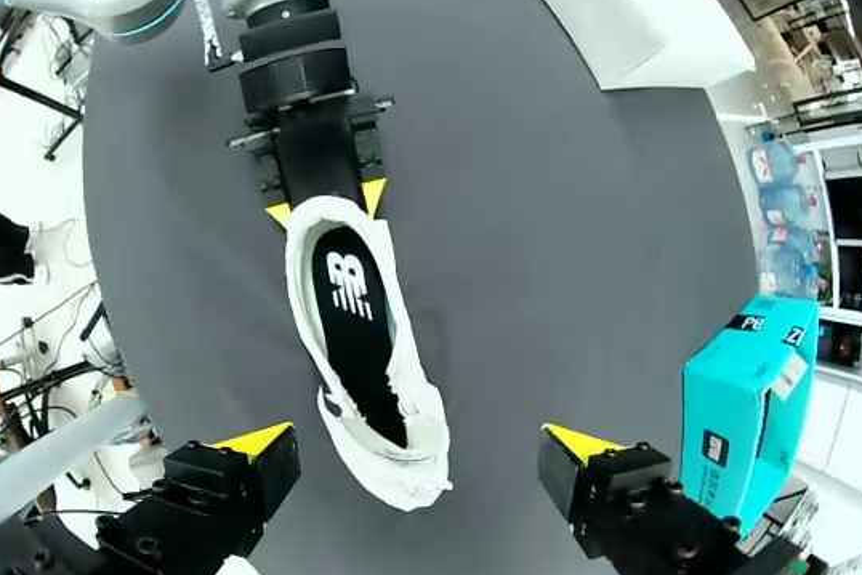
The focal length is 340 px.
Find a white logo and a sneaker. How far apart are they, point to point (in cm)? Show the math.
White logo: at (343, 266), depth ≈ 25.5 cm
Sneaker: at (354, 298), depth ≈ 25.9 cm
Gap across the image ≈ 2.6 cm
Depth gap = 25.9 - 25.5 = 0.4 cm
Straight-line distance = sqrt(gap across the image^2 + depth gap^2) = sqrt(2.6^2 + 0.4^2) = 2.6 cm
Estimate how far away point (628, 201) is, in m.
0.338
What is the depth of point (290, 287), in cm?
22.6
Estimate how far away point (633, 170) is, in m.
0.335
